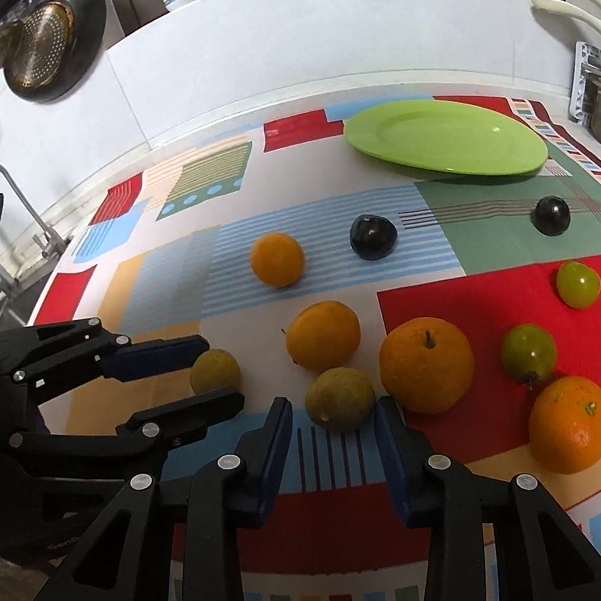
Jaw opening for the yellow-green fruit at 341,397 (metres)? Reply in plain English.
Width-wise, the yellow-green fruit at 341,397 comes in at 0.028 m.

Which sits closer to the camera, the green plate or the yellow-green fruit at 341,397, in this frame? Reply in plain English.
In the depth comparison of the green plate and the yellow-green fruit at 341,397, the closer one is the yellow-green fruit.

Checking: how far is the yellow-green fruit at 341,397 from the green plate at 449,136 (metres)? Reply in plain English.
The actual distance between the yellow-green fruit at 341,397 and the green plate at 449,136 is close to 0.300 m.

